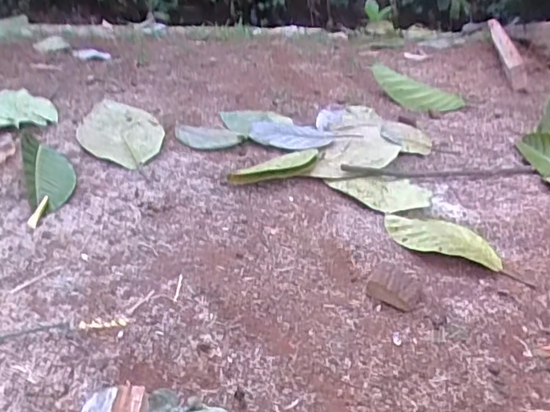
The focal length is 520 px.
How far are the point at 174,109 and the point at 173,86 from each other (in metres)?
0.116

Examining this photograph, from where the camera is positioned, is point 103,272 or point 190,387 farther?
point 103,272

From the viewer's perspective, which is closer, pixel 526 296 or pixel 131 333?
pixel 131 333

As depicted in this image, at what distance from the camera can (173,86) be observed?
1106 mm

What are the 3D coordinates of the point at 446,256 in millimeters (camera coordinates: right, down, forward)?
(224, 66, 679)

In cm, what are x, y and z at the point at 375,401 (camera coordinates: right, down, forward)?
(9.9, 19.2, 51.2)

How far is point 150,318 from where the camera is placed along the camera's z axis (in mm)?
583

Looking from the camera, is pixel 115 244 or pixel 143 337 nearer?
pixel 143 337

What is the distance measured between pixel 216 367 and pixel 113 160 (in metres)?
0.432

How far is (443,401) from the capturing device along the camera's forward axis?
0.516 m

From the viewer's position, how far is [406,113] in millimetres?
1078

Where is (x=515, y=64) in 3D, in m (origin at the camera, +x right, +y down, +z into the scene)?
(0.575, -0.338, 1.242)

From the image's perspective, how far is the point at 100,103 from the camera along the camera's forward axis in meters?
1.009

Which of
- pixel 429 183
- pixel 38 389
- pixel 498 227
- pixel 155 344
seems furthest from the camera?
pixel 429 183

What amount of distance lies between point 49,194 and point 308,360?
452 millimetres

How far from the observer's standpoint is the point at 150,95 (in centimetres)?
105.7

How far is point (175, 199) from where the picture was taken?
2.548 ft

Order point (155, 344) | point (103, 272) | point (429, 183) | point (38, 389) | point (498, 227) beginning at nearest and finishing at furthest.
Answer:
1. point (38, 389)
2. point (155, 344)
3. point (103, 272)
4. point (498, 227)
5. point (429, 183)

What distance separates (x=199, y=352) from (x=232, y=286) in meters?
0.107

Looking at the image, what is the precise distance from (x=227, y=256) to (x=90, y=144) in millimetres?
357

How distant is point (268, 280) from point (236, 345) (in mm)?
109

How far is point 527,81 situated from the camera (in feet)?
4.090

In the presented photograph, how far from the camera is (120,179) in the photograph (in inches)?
31.36
